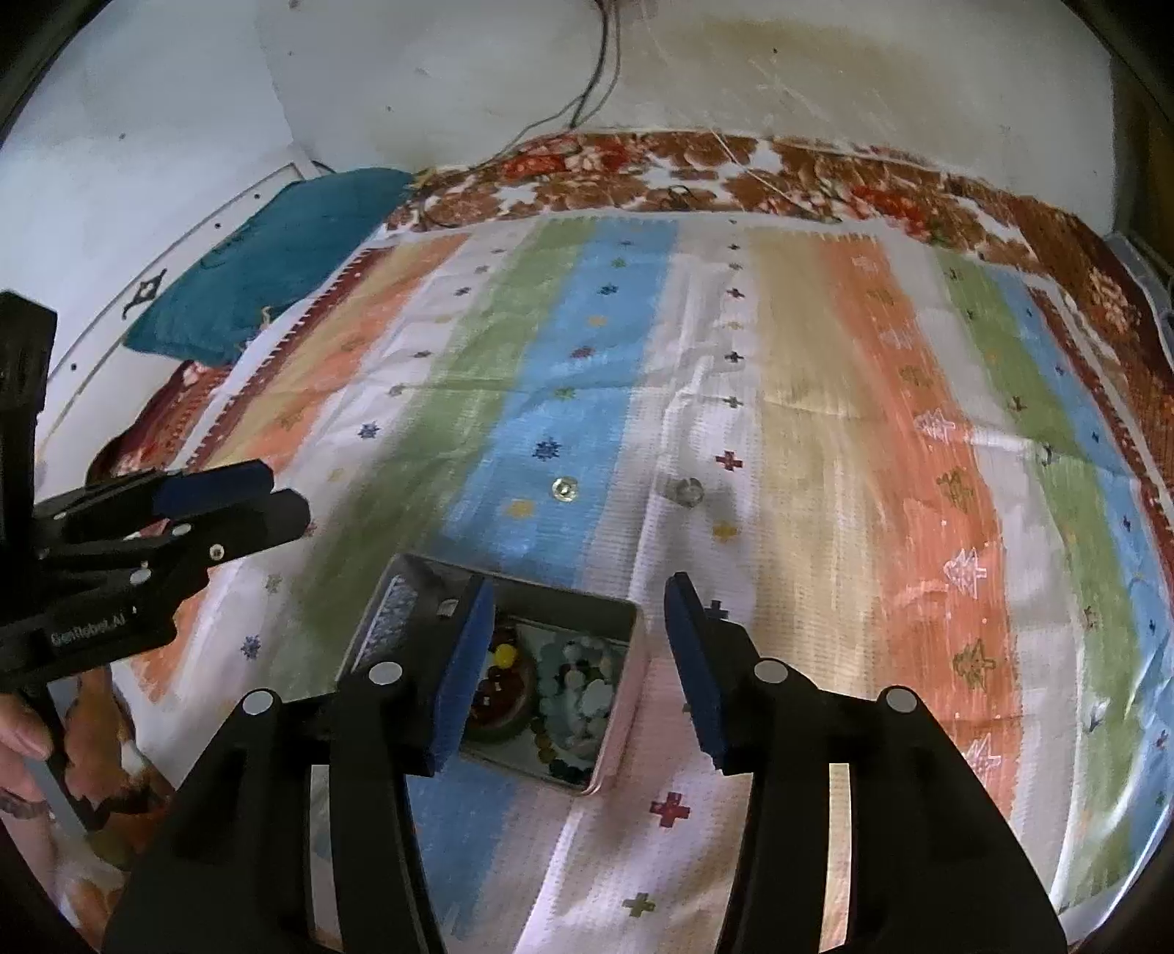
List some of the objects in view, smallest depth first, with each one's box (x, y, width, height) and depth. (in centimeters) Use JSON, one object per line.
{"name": "silver ring", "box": [551, 476, 27, 26], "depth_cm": 32.3}
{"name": "teal pillow", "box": [125, 168, 287, 198], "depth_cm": 63.2}

